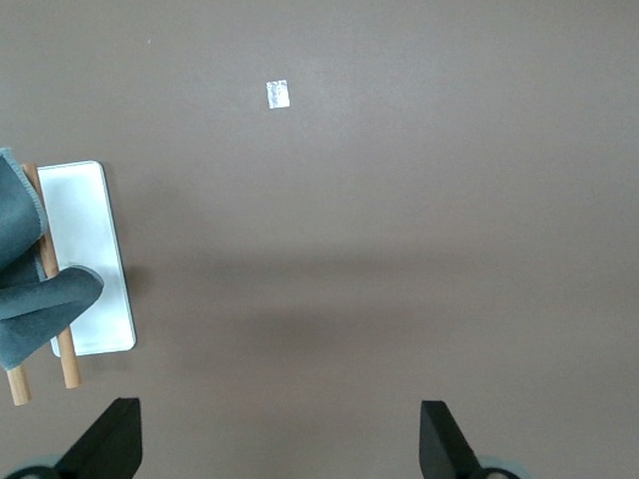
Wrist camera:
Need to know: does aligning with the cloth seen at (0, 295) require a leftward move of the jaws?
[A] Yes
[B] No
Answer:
A
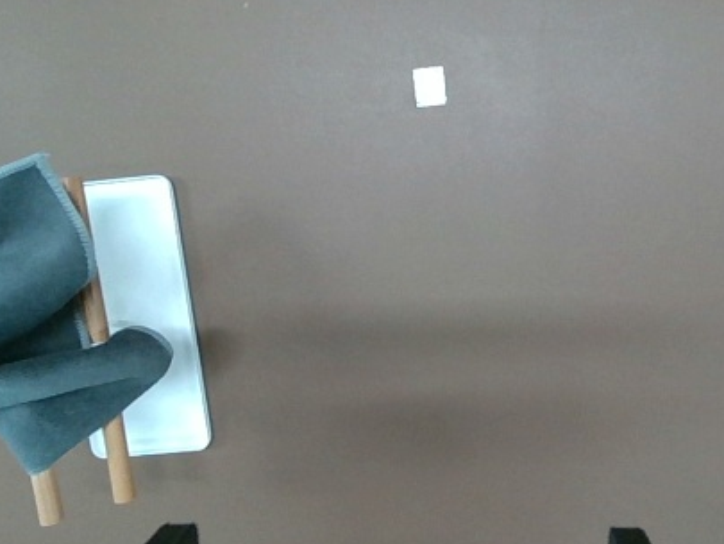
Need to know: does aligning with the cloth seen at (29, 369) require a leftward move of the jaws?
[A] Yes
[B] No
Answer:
A
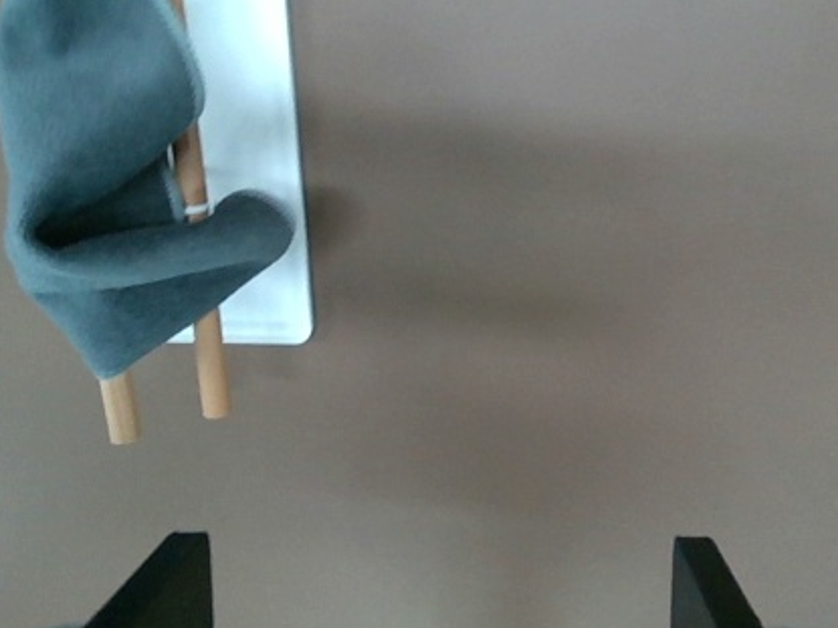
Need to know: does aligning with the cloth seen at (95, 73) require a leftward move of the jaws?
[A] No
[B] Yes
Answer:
B
